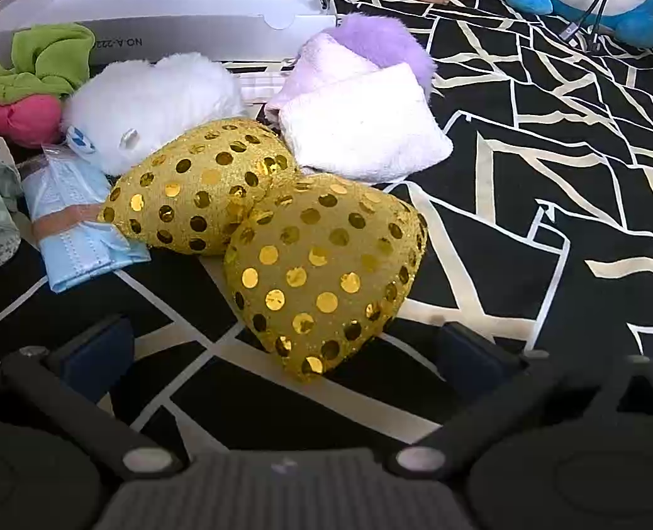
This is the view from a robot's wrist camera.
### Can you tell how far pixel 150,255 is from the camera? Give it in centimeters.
17.4 cm

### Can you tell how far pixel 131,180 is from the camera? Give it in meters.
0.160 m

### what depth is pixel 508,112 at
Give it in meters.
0.281 m

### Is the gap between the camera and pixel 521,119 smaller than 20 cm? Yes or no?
No

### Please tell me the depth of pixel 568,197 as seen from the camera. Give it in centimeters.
22.6 cm

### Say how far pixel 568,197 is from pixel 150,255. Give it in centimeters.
20.7 cm

